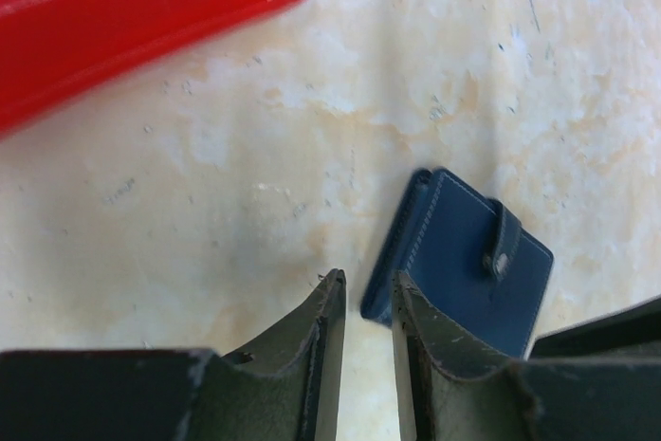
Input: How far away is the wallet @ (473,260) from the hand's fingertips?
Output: Roughly 7.0 centimetres.
